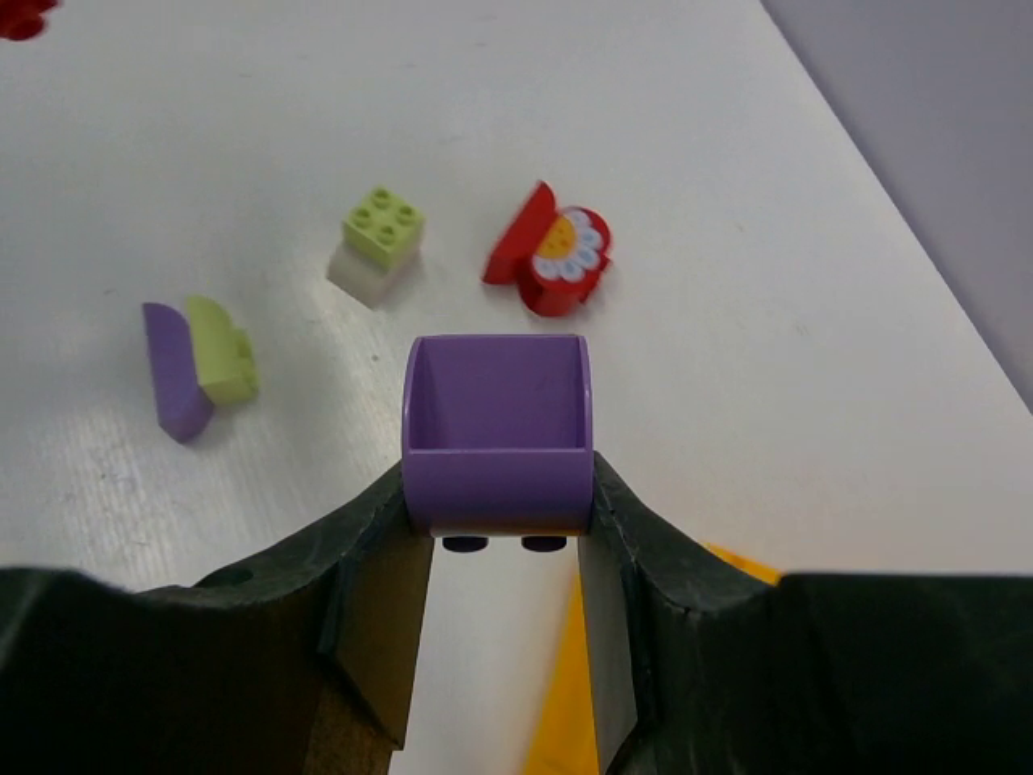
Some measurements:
Q: Starting at the middle of the photo, does the path to the purple lego at x=184, y=407 head towards or away from the right border?
A: away from
Q: If the purple lego at x=184, y=407 got shoved toward the pale green lego at x=384, y=225, would it move to the right from the camera's view?
A: yes
